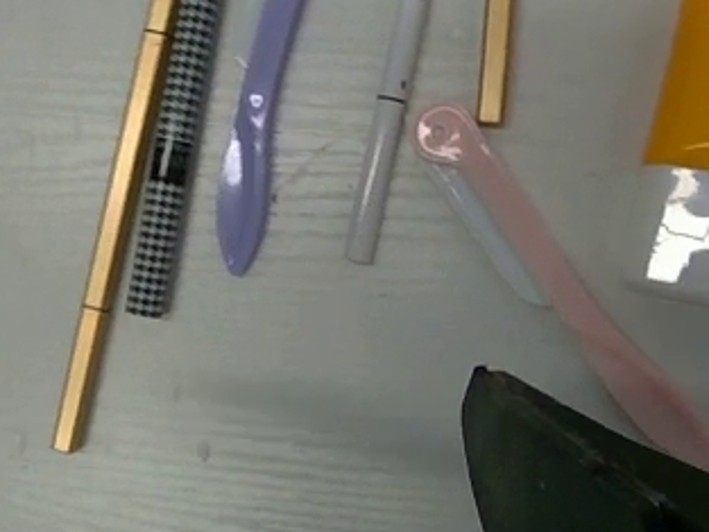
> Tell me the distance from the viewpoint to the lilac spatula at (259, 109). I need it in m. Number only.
0.221
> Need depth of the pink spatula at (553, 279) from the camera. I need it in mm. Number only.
215
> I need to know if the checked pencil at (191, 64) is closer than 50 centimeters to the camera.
Yes
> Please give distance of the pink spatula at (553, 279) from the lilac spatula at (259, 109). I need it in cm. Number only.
8.1
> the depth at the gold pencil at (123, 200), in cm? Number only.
22.3
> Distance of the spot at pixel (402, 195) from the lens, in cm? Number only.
22.0
